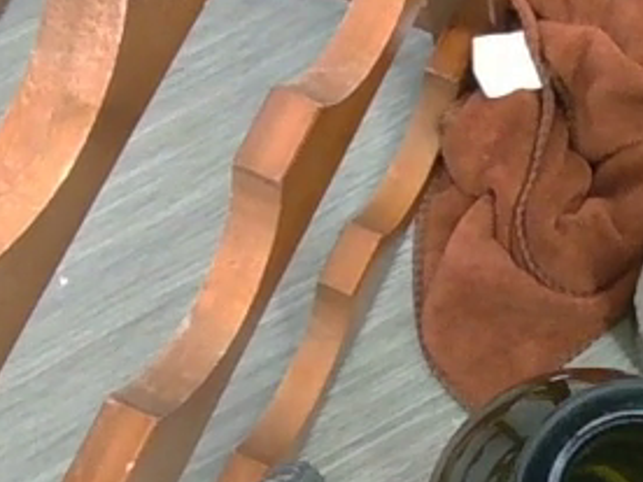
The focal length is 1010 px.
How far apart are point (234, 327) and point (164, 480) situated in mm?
47

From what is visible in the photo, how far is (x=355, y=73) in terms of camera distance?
1.021ft

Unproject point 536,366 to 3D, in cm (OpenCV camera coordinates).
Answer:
(8.6, 5.0, 39.7)

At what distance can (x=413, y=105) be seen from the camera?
0.452m

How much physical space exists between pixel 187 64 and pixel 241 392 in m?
0.149

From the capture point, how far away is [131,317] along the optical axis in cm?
44.5

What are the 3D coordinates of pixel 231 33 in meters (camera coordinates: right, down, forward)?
(-0.036, -0.090, 0.478)

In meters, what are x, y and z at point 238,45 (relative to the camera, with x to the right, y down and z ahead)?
(-0.033, -0.084, 0.475)

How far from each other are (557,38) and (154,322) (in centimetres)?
20.2

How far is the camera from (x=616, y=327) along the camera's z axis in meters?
0.399

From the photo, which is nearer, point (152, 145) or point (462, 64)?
point (462, 64)

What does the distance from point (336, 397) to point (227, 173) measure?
0.109m

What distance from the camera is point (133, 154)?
46.9 cm

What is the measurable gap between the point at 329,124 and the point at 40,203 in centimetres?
12.1

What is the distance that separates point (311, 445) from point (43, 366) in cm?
11.6

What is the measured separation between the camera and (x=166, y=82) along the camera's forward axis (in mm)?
476

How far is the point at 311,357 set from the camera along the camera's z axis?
40.3 cm

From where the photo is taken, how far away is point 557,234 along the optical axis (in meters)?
0.381

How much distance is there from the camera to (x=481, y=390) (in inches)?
15.66
